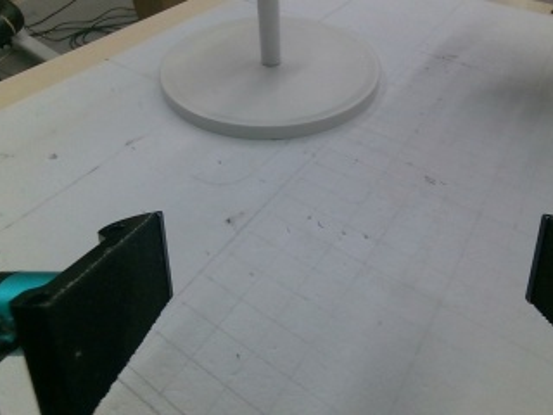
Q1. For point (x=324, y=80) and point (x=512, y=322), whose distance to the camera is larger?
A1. point (x=324, y=80)

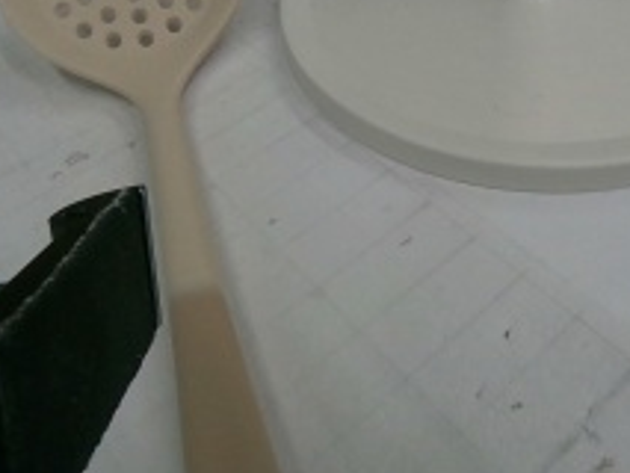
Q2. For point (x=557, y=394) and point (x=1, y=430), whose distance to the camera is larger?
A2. point (x=557, y=394)

